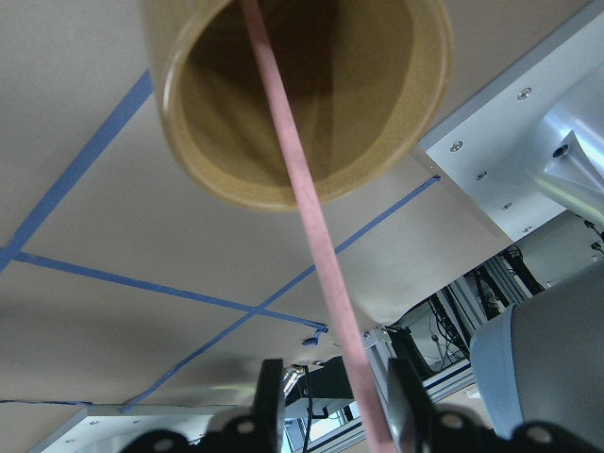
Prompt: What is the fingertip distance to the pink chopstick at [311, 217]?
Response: about 0.065 m

